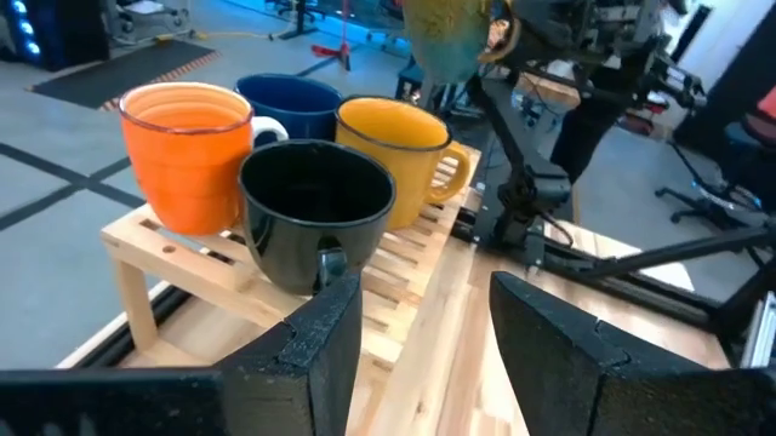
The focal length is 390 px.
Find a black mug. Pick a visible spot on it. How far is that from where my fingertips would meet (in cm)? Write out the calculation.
Where the fingertips would meet: pixel (428, 290), depth ≈ 11.0 cm
Black mug: pixel (318, 212), depth ≈ 32.3 cm
Ahead = object depth - fingertip depth = 32.3 - 11.0 = 21.3 cm
Right of the fingertips ≈ -7.1 cm
Down from the fingertips ≈ -2.7 cm
Straight-line distance = √(ahead² + right² + down²) = √(21.3² + (-7.1)² + (-2.7)²) = 22.6 cm
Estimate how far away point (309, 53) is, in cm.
431.6
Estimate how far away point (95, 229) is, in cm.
169.0
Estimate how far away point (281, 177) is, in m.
0.304
